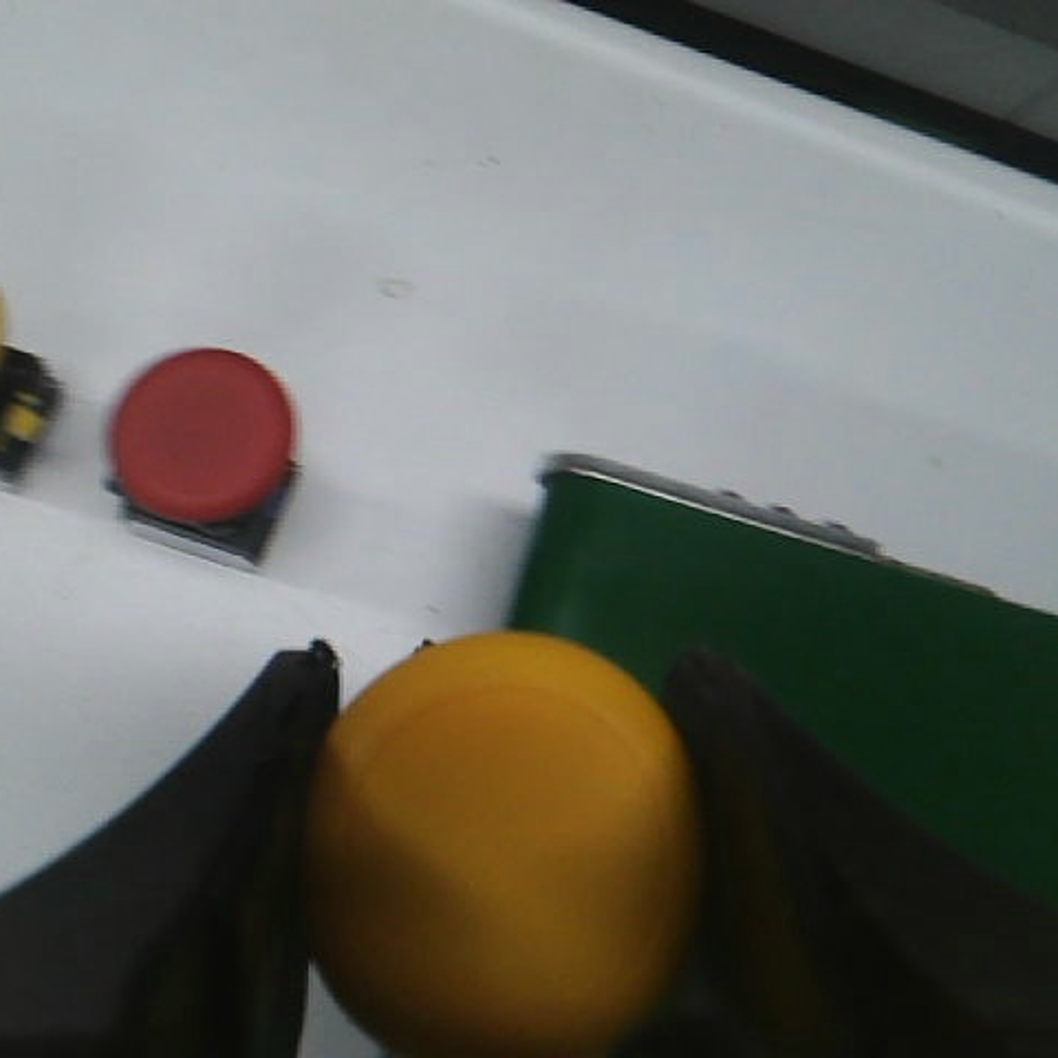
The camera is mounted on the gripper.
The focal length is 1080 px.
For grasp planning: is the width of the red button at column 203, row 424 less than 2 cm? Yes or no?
no
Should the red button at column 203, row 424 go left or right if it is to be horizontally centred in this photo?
right
